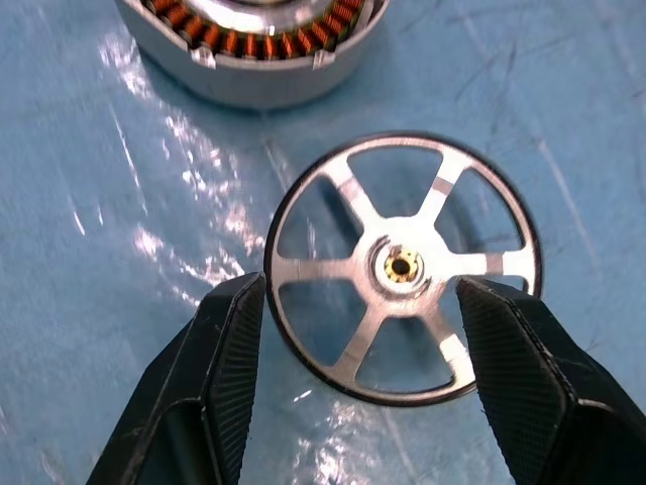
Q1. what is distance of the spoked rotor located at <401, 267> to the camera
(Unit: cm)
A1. 12.2

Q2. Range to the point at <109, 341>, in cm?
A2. 12.5

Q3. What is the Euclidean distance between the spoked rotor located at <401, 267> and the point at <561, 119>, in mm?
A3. 114

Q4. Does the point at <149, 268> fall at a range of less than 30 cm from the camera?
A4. Yes.

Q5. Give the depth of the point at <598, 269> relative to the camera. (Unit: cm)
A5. 16.1

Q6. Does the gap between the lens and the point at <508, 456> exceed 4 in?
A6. No.

